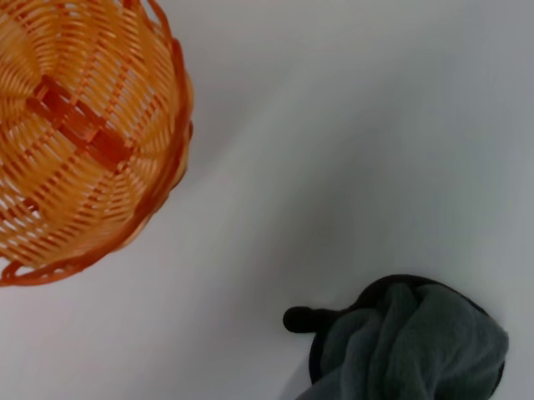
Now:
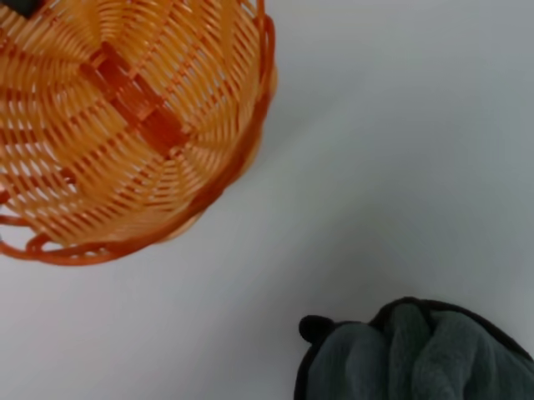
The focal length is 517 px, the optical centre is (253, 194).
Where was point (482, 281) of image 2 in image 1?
[421, 231]
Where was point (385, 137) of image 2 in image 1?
[316, 116]
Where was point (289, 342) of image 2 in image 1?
[260, 314]
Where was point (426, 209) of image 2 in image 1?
[363, 175]
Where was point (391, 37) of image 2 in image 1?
[309, 22]
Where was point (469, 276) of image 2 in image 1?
[408, 228]
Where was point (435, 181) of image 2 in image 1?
[367, 149]
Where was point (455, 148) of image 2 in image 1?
[381, 116]
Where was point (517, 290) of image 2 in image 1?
[452, 234]
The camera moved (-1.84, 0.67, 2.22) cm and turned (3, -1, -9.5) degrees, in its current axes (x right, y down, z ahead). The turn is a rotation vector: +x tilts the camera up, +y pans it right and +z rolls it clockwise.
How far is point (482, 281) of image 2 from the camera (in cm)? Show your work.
Match in image 1: (421, 231)
Lens distortion: small
Corrected for the turn = (421, 231) rotated by (-3, 1, 9.5) degrees = (421, 287)
Shift in x = 421 − 482 = -61 px
Pixels from centre = 421 − 253 = 168 px
Depth = (focal length × move right − pixels from centre × move ahead) / shift = (517 × (-1.84) − 168 × 2.22) / (-61) = (-951.28 − 372.96) / (-61) = -1324.24 / (-61) = 21.7 cm
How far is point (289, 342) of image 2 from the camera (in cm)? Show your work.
Match in image 1: (260, 314)
Lens distortion: small
Corrected for the turn = (260, 314) rotated by (-3, 1, 9.5) degrees = (247, 343)
Shift in x = 247 − 289 = -42 px
Pixels from centre = 247 − 253 = -6 px
Depth = (focal length × move right − pixels from centre × move ahead) / shift = (517 × (-1.84) − (-6) × 2.22) / (-42) = (-951.28 − (-13.32)) / (-42) = -937.96 / (-42) = 22.3 cm
